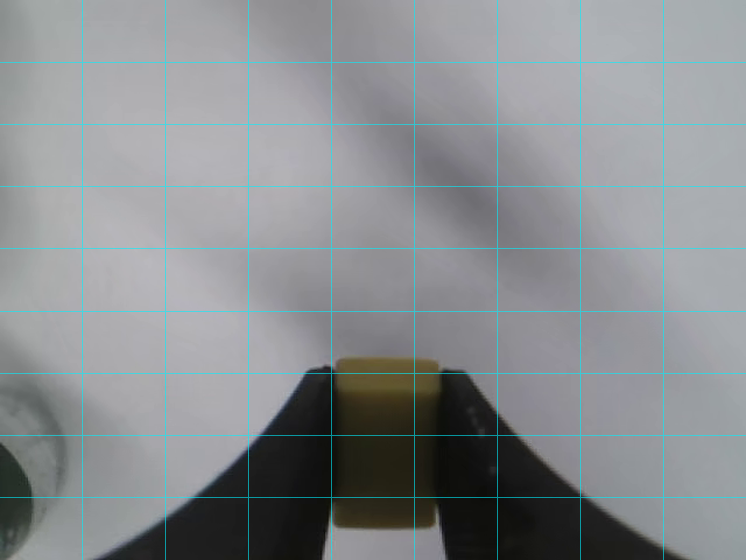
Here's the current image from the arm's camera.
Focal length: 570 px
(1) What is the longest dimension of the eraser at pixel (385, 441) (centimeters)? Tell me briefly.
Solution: Around 3.5 centimetres, longest side.
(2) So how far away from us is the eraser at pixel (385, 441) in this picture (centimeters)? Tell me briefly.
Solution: It's roughly 10.9 centimetres from the lens.
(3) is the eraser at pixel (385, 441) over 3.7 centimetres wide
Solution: no
